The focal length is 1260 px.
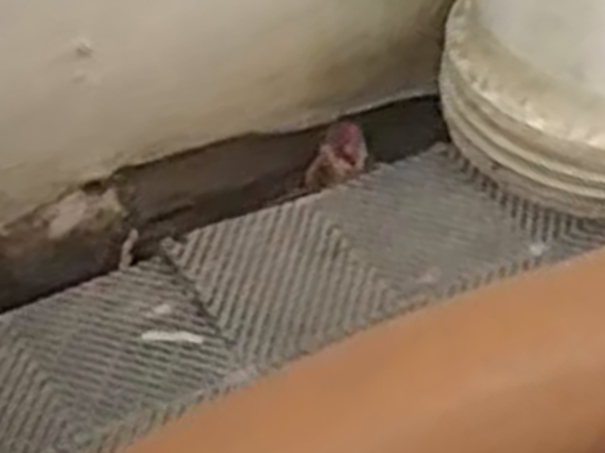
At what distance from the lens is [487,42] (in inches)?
61.71

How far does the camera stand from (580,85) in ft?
4.759

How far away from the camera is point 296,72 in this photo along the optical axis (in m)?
1.625

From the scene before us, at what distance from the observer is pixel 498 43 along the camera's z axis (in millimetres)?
1545

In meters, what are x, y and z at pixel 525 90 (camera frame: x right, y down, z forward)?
(0.256, -0.158, 1.517)

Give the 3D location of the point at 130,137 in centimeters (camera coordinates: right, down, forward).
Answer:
(-21.2, -10.9, 153.9)

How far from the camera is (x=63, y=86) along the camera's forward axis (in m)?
1.414

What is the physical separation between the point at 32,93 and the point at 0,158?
0.092m

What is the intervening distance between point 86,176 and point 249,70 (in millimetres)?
240

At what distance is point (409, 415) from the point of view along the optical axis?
34.2cm

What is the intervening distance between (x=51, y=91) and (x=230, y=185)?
14.44 inches

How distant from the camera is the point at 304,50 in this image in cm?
160.1

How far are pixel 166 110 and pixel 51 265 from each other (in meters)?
0.263

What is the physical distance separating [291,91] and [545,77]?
1.095 feet

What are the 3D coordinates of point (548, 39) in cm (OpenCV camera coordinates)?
(27.2, -21.0, 146.9)

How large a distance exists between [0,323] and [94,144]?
0.856 feet

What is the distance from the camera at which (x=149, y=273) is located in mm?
1436

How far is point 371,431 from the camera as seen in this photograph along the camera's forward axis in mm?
340
